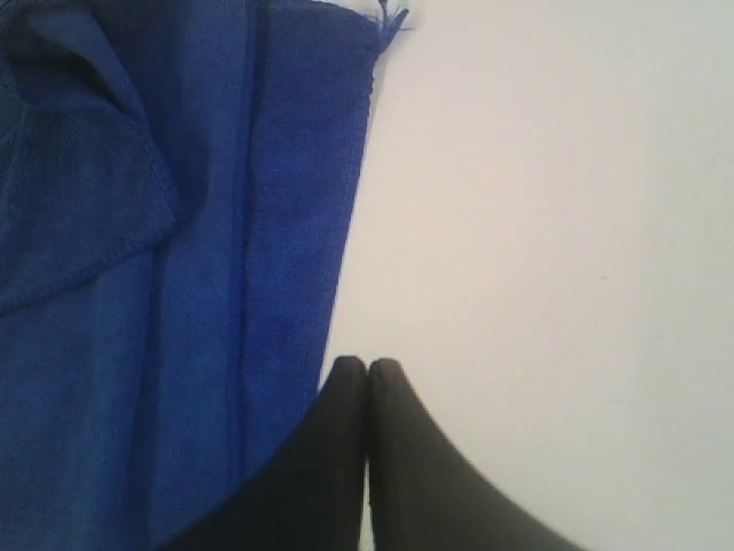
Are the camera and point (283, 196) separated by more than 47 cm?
no

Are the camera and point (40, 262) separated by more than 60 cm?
no

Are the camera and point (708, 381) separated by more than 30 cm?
no

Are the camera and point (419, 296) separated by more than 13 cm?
yes

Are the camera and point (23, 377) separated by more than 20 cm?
yes

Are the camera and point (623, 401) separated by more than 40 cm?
no

